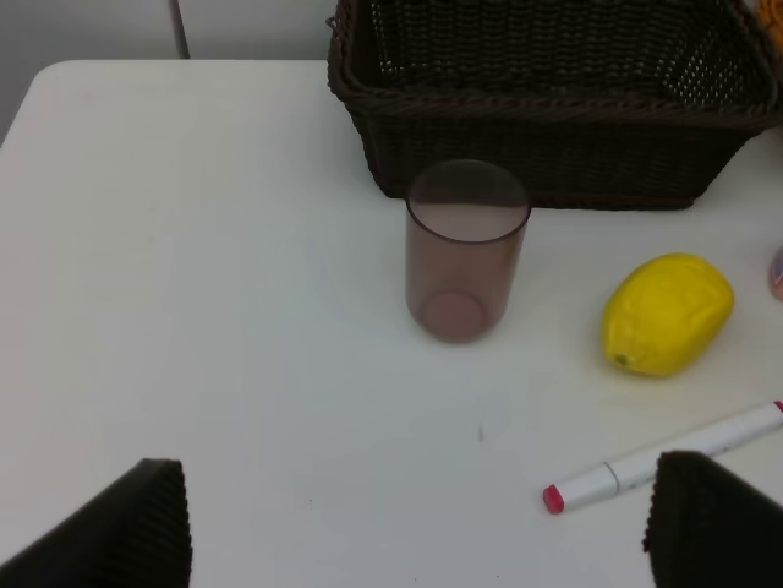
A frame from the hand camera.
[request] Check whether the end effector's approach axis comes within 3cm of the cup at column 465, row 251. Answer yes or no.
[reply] No
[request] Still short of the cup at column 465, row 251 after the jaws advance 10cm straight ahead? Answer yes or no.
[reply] Yes
